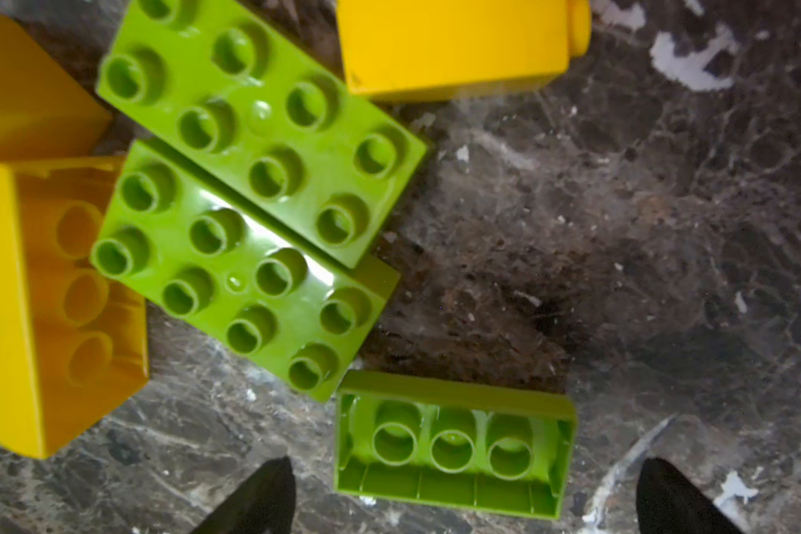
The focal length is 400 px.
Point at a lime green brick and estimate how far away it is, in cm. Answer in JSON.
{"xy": [189, 246], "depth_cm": 8.8}
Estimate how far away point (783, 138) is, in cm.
9.9
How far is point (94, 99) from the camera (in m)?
0.103
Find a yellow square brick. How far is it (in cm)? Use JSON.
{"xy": [461, 18], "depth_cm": 6.8}
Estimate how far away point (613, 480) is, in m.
0.126
